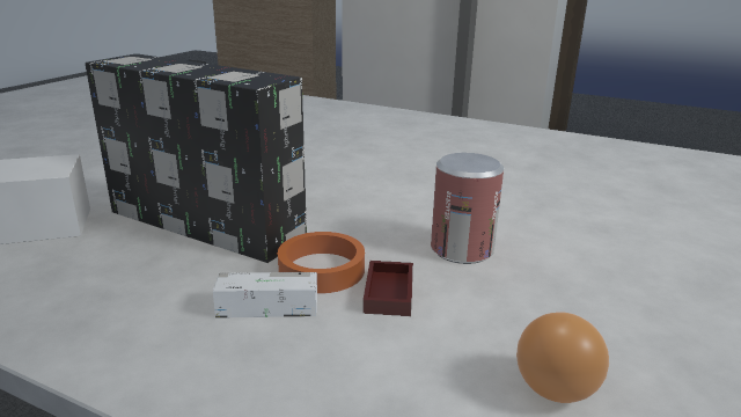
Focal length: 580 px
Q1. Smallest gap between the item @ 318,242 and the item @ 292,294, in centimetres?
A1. 0.8

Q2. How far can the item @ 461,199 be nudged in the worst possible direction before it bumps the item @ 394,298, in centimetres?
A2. 5.0

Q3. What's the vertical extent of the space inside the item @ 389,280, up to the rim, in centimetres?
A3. 1.1

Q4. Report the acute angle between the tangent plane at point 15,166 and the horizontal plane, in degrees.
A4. 0

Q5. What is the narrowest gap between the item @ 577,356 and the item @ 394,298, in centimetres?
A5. 11.6

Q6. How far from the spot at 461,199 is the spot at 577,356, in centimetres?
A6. 23.7

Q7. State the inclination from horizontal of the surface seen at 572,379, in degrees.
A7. 80

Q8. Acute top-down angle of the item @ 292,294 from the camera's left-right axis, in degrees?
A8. 3

